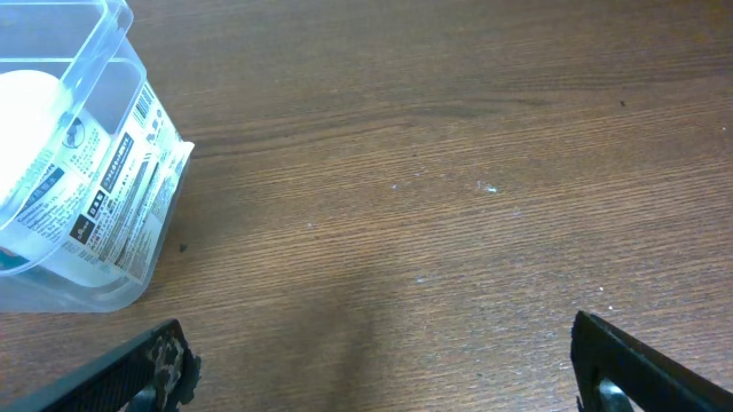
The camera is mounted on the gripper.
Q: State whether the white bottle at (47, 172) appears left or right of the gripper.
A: Left for the white bottle at (47, 172).
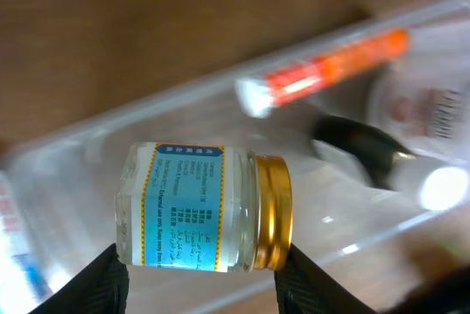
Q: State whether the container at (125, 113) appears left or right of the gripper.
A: Left for the container at (125, 113).
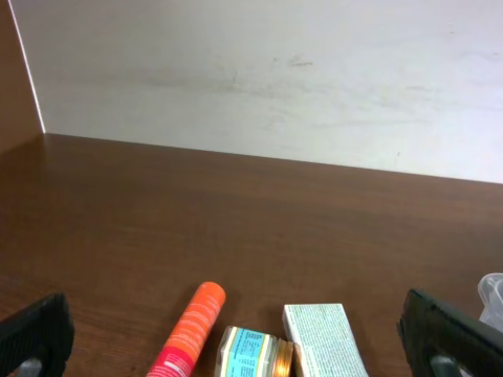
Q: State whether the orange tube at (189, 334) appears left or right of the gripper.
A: Left for the orange tube at (189, 334).
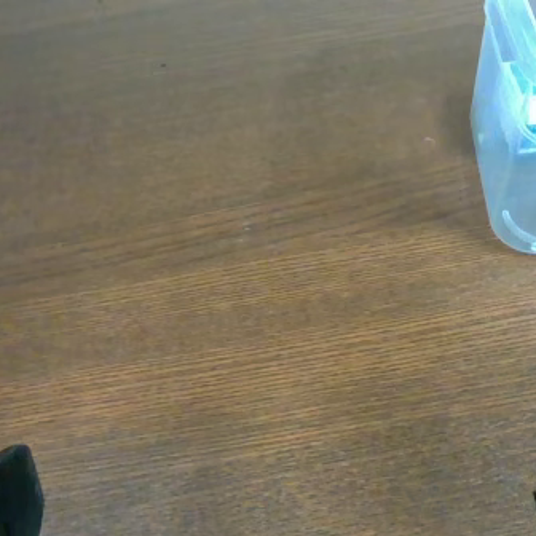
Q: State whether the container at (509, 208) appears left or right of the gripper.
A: Right for the container at (509, 208).
